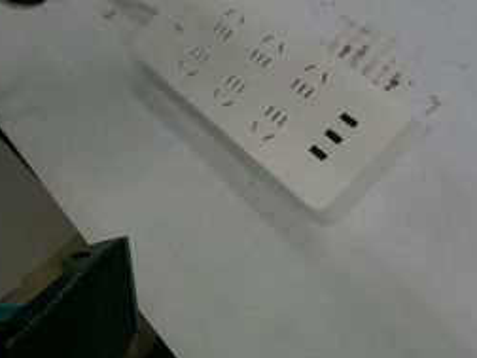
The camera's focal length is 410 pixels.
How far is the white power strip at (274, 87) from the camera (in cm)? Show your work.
Physical size: about 8.7 cm
Endpoints: (231, 141), (310, 42)
Size in the image = sqrt((310 - 231)^2 + (141 - 42)^2) = 127 px
Depth = focal length * physical size / size in the image = 410 * 8.7 / 127 = 28.1 cm
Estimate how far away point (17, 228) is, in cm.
128.6
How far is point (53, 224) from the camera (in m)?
1.244
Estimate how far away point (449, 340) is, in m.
0.234
